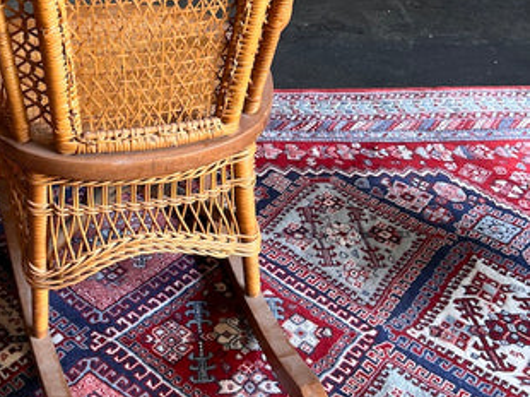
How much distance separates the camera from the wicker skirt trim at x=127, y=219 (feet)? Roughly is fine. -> 6
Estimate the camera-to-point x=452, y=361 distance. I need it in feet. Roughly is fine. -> 7
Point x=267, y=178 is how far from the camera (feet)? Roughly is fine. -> 8
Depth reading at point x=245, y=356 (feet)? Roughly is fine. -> 7
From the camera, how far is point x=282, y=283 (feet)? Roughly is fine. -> 7
